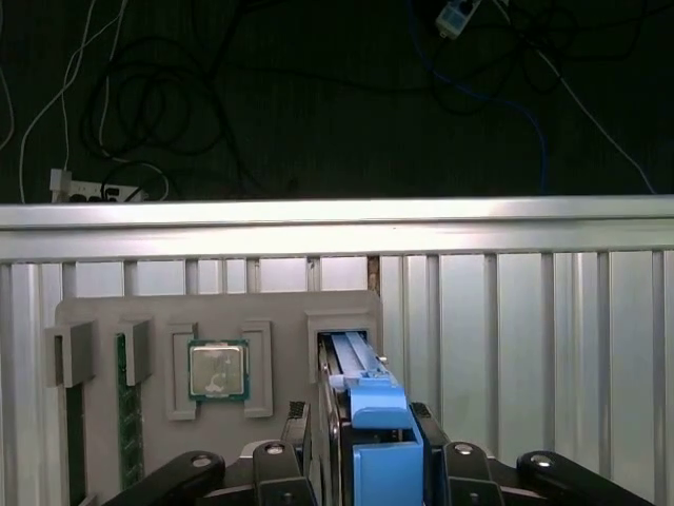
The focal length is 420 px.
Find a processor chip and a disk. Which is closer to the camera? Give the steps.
Processor chip: at (218, 369), depth ≈ 25.2 cm
Disk: at (357, 363), depth ≈ 17.5 cm
Comparison: 17.5 < 25.2
Closer to the camera: disk
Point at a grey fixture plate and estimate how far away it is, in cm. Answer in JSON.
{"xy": [149, 317], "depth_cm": 26.0}
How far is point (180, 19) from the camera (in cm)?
108.1
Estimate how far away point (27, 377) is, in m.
0.267
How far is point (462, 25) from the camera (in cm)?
108.9
